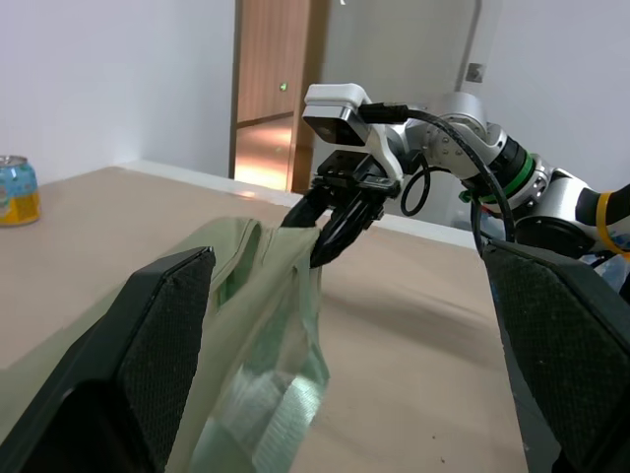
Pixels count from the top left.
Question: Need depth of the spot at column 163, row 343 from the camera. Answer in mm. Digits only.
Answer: 71

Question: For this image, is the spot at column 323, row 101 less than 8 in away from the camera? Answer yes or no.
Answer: No

